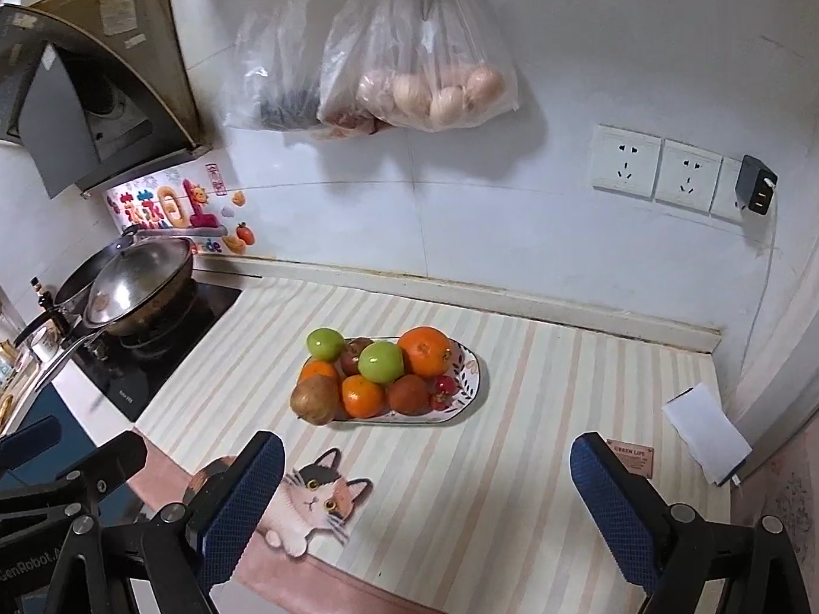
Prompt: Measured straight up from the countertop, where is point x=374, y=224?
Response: 0.148 meters

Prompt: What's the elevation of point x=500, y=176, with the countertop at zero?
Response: 0.250 meters

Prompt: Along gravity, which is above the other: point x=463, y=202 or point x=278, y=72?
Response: point x=278, y=72

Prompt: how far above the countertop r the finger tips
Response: 0.323 meters

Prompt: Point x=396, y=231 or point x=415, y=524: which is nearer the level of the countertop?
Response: point x=415, y=524

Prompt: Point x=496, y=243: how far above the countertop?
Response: 0.135 meters

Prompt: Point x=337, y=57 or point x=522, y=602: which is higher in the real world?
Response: point x=337, y=57

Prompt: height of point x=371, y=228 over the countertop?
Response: 0.139 meters

